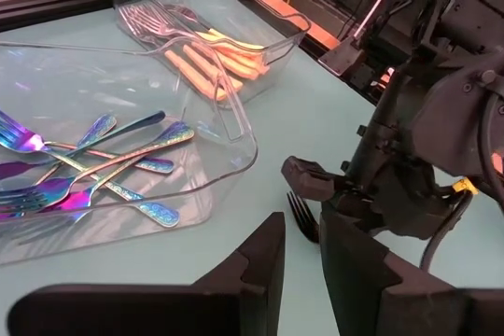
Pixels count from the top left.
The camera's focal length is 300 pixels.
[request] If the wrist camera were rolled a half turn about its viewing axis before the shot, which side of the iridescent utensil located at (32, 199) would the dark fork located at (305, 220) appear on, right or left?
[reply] Left.
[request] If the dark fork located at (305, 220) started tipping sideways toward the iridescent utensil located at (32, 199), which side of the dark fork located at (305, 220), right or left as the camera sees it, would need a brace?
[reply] Left.
